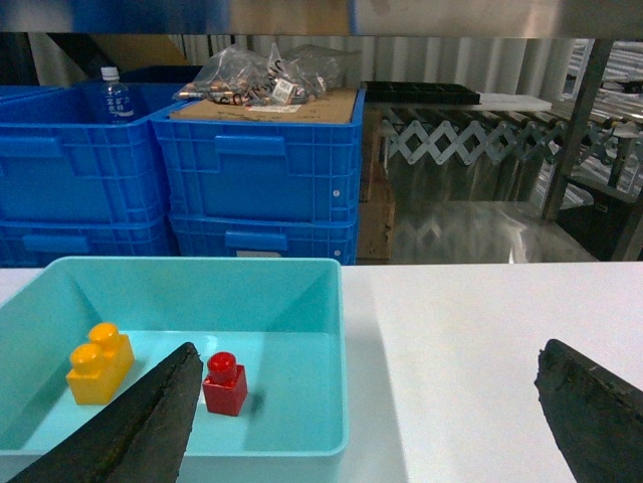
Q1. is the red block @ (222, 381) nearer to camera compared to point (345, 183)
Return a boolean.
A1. True

